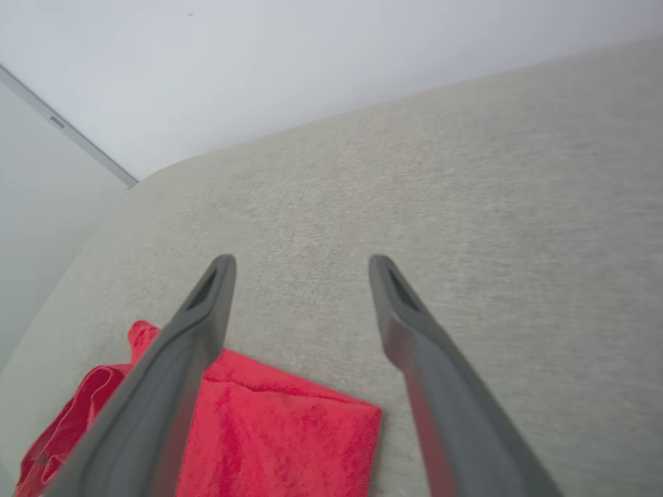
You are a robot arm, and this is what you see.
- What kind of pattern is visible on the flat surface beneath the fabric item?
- Fine mottled speckles
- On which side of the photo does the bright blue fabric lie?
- The fabric is red rather than blue, and it lies towards the lower left.
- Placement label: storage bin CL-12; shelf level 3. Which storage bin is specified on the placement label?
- CL-12
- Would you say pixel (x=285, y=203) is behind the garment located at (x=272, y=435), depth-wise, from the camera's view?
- yes
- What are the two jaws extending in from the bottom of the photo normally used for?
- Gripping and holding objects
